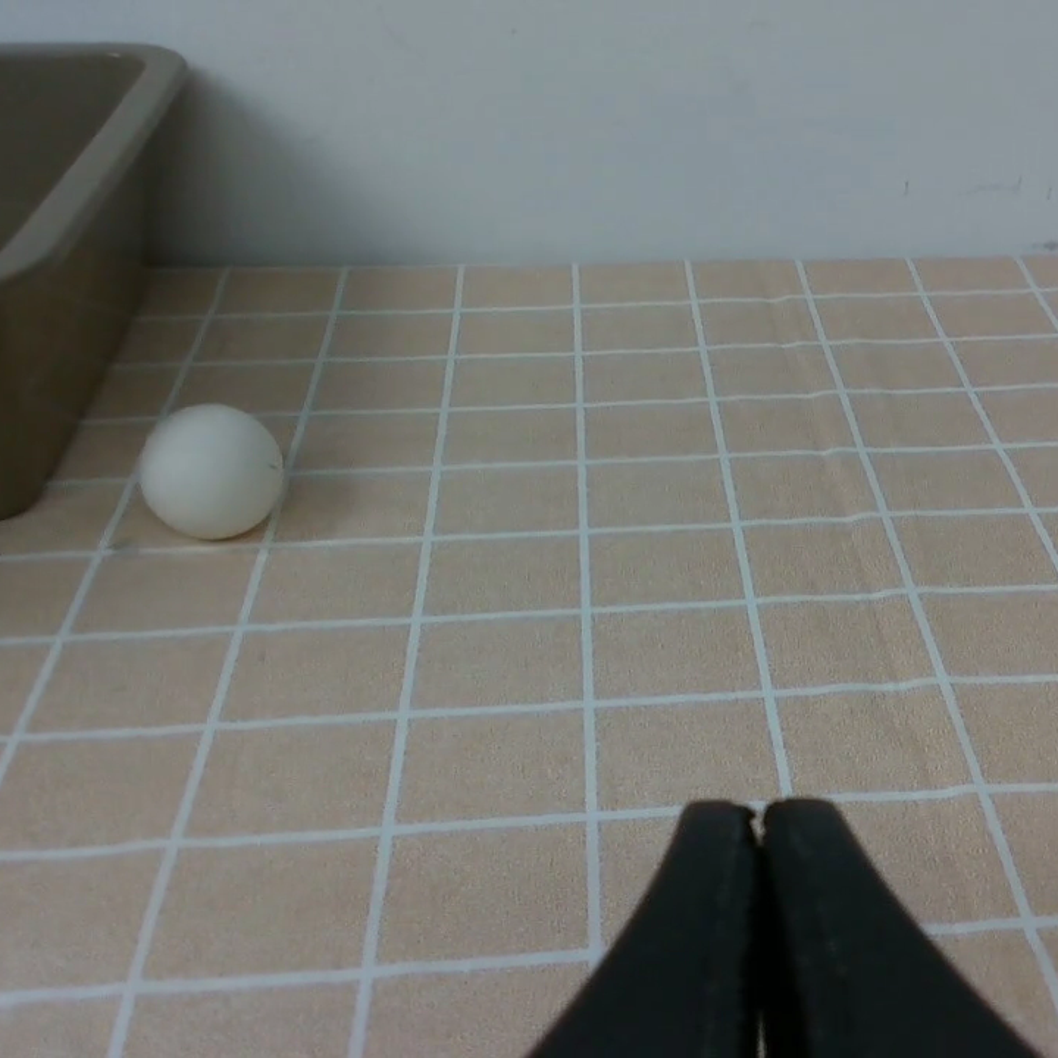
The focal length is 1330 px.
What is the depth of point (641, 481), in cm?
43.7
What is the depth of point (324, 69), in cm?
52.1
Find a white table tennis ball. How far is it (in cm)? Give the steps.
Pixel: (212, 453)
Edges: (210, 404), (210, 540)
Size in the image = 540 - 404 = 136 px
Real size ≈ 4.0 cm
Distance from the camera = focal length * real size / size in the image = 1330 * 4.0 / 136 = 39.1 cm
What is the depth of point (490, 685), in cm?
36.0
